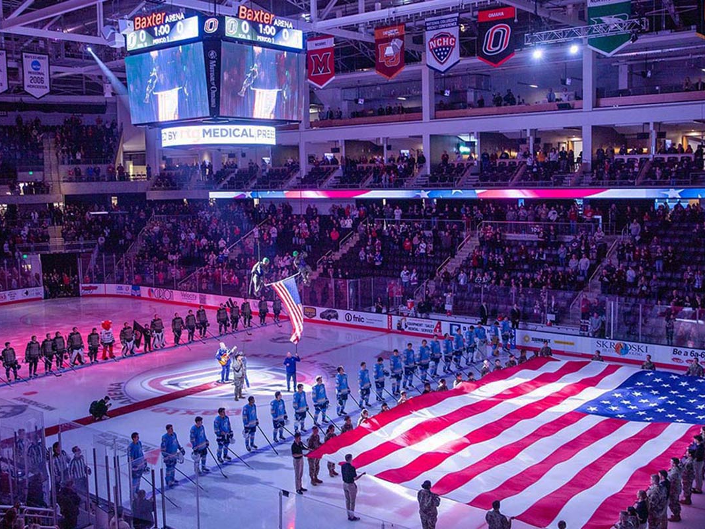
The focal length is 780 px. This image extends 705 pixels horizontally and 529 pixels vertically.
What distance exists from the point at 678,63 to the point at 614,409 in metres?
27.4

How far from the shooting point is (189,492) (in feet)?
45.7

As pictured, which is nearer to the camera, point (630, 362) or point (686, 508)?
point (686, 508)

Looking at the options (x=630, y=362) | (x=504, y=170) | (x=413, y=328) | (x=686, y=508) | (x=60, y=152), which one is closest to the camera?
(x=686, y=508)

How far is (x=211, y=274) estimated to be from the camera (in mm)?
37330

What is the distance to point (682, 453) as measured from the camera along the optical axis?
14.6 meters

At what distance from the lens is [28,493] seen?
13.9 meters

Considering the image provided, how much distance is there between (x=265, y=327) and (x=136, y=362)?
681cm

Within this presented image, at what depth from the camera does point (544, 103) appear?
3680 centimetres

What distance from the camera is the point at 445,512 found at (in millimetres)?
13717

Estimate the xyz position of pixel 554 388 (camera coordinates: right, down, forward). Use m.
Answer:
(5.07, 3.12, 19.58)

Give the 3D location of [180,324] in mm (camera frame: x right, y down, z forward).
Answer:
(-6351, 2203, 28825)

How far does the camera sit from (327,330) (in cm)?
3153

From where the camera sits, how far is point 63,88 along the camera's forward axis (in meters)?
54.5

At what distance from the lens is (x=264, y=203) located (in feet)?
161

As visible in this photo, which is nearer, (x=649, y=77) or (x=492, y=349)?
(x=492, y=349)

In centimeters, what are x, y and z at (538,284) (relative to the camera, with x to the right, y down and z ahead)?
(693, 73, 2905)

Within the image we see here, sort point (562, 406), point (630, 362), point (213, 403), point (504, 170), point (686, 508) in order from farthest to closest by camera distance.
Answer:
point (504, 170)
point (630, 362)
point (213, 403)
point (562, 406)
point (686, 508)

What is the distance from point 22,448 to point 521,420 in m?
10.1

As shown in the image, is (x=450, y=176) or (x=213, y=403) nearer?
(x=213, y=403)

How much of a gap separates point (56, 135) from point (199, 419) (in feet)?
129

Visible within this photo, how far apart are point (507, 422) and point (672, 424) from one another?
3395 mm

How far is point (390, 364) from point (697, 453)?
380 inches
